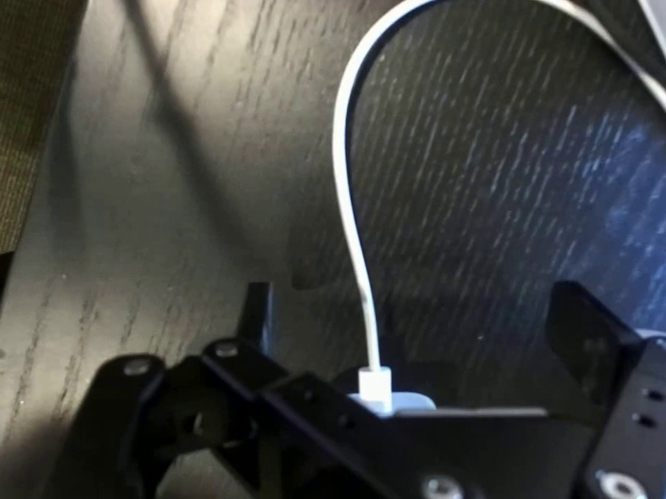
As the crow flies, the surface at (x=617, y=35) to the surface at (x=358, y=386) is 15.1 cm.
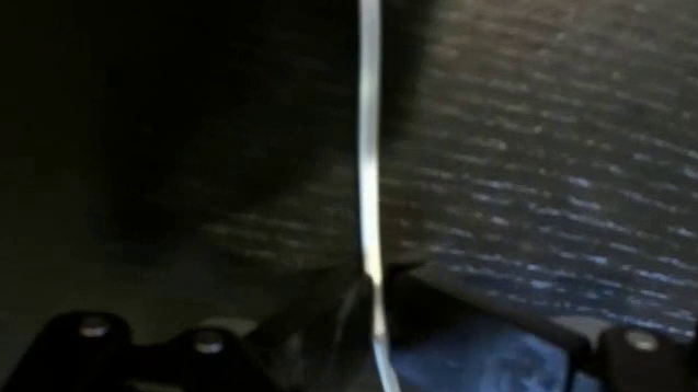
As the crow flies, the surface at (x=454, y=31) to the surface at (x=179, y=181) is 5.5 cm.
